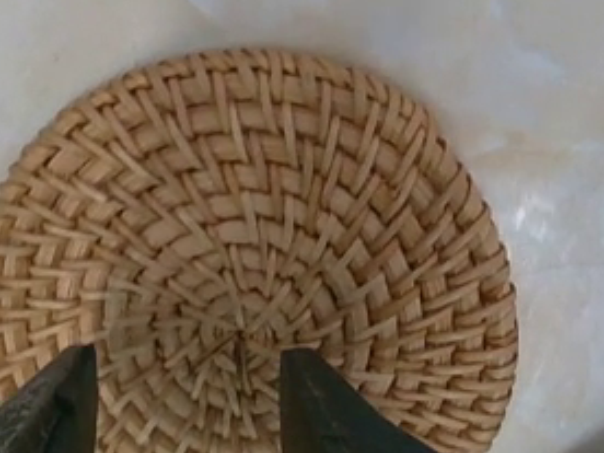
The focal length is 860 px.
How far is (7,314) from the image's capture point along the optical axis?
0.496 feet

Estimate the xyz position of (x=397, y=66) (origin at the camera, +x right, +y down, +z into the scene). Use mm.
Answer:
(15, -26, 144)

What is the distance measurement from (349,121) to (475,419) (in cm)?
5.7

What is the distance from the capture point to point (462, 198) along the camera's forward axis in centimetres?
14.6

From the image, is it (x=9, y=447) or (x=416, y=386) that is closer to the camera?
(x=9, y=447)

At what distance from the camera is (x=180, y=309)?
15.1cm

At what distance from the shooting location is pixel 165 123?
14.2cm

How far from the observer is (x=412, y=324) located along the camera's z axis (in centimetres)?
15.0

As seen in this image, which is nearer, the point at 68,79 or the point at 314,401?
the point at 314,401

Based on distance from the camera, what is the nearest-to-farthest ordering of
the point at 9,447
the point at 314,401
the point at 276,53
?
the point at 9,447, the point at 314,401, the point at 276,53

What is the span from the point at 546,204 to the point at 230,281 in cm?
5.5

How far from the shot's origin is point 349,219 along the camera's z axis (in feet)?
0.479

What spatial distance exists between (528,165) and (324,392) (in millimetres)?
59

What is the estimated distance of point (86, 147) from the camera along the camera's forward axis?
14.4 centimetres

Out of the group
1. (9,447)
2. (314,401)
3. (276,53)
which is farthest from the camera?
(276,53)

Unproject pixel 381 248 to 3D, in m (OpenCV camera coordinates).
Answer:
(0.013, 0.004, 0.147)

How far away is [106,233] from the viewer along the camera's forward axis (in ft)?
0.484

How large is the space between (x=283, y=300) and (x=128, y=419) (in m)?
0.037

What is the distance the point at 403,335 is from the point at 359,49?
49 mm

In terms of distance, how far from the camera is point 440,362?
0.153 m

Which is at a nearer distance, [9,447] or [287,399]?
[9,447]

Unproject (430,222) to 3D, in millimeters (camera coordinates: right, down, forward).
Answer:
(21, -1, 146)
